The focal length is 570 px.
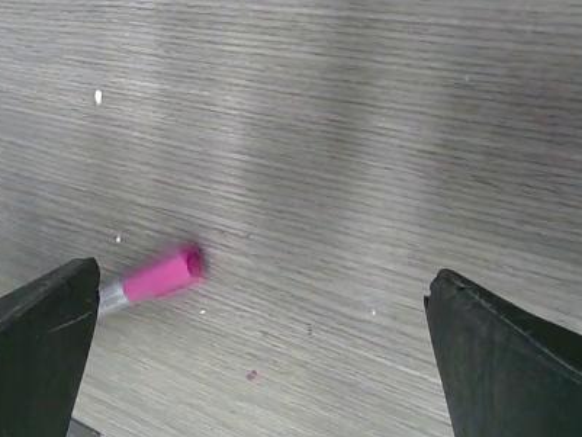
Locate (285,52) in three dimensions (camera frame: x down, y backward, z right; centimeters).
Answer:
(-5.2, -17.8, -0.2)

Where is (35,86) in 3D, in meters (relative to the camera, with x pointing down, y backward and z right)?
(-0.056, -0.235, -0.109)

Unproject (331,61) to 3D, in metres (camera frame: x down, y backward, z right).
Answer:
(-0.048, -0.172, 0.012)

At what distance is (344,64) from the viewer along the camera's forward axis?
17.0 cm

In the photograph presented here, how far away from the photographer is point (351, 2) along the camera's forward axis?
0.163 metres

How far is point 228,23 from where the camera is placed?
18.3cm

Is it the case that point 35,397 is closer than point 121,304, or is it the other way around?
point 35,397

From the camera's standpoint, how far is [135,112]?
8.47 inches

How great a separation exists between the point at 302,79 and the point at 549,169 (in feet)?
0.251

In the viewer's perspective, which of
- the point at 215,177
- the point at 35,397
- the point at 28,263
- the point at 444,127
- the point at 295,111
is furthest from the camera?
the point at 28,263

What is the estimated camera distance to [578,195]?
0.505 feet

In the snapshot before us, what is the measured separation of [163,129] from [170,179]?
0.064ft

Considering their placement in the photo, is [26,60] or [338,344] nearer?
[338,344]

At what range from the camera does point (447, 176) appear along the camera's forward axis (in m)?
0.168

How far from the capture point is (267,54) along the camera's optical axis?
0.181 metres

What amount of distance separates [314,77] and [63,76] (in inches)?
4.41

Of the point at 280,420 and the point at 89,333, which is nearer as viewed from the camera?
the point at 89,333

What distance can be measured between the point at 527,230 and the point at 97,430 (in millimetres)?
254

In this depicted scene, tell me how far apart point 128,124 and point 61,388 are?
0.122 metres

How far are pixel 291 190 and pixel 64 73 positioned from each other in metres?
0.108

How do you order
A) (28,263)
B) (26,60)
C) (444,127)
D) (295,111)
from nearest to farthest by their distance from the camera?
(444,127) → (295,111) → (26,60) → (28,263)

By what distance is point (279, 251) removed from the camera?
8.16 inches

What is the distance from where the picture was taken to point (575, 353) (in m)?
0.089
